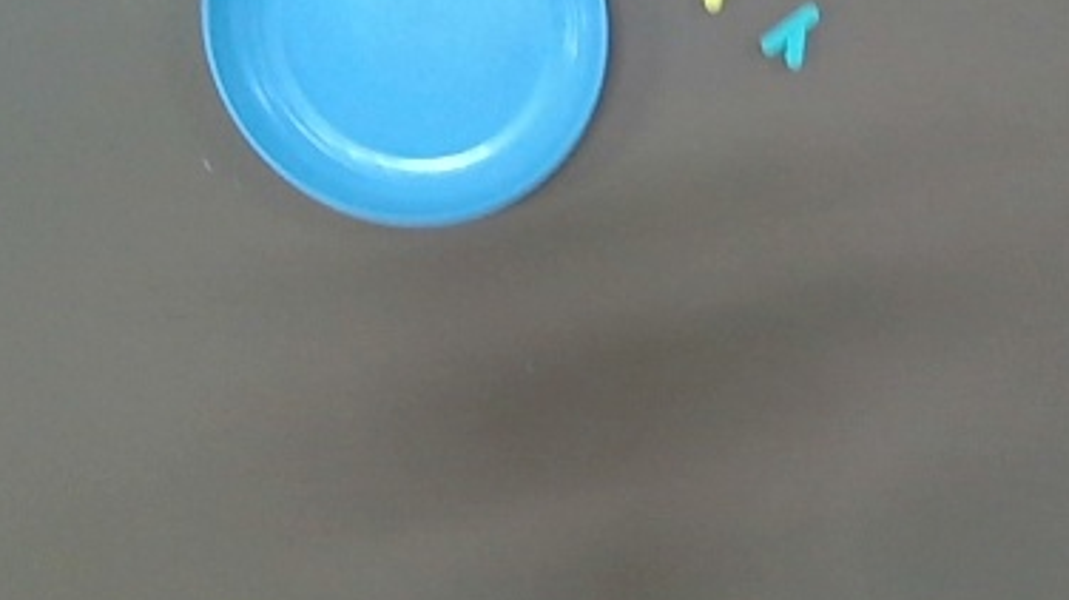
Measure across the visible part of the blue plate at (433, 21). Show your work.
Actual span ≈ 19.8 cm
Edge pixels: (206, 21), (606, 21)
Span in pixels = 606 − 206 = 400 px
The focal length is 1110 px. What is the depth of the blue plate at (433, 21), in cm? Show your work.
Depth = focal length × actual span / span in pixels = 1110 × 19.8 / 400 = 54.9 cm
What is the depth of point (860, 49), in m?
0.587
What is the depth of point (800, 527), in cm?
66.0
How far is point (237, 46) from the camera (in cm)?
55.1
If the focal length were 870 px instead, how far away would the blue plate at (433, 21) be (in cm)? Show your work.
Depth = focal length × actual span / span in pixels = 870 × 19.8 / 400 = 43.1 cm
